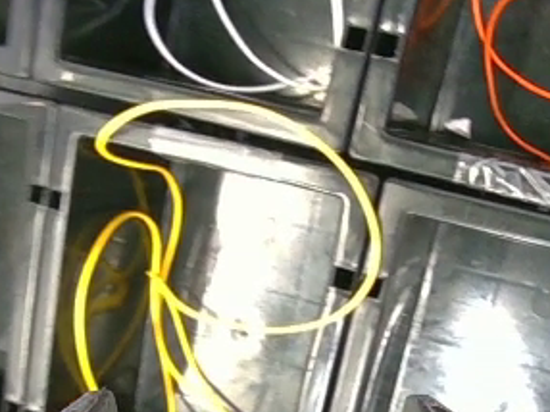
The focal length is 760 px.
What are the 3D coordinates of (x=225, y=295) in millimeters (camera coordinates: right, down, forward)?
(-22, 41, 342)

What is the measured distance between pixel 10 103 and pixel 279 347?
0.493 ft

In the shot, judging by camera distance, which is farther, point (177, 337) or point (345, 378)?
point (177, 337)

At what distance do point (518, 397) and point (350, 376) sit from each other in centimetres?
9.6

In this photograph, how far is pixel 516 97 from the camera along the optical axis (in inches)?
11.55

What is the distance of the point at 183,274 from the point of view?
0.35 meters

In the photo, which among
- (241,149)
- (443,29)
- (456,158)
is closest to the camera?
(456,158)

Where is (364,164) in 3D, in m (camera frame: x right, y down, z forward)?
(0.028, -0.012, 0.242)

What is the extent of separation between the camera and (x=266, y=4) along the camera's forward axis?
0.32m

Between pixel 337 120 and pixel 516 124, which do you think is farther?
pixel 516 124

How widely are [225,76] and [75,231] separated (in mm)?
96

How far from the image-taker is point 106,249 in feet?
1.01

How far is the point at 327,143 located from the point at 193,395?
0.543ft

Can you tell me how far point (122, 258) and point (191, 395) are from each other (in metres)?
0.08

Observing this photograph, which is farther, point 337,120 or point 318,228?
point 318,228

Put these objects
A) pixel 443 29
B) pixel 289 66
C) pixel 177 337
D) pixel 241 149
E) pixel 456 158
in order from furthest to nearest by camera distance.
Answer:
pixel 177 337 → pixel 289 66 → pixel 443 29 → pixel 241 149 → pixel 456 158

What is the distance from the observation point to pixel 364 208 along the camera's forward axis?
0.770 ft

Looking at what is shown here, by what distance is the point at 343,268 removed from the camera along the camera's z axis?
243 millimetres

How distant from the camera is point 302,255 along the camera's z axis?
1.072 ft

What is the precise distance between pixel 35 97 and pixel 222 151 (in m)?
0.08

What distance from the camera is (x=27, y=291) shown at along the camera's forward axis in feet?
0.94

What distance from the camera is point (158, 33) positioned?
0.33 m

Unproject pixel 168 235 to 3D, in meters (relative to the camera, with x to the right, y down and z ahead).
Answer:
(-0.049, 0.014, 0.346)
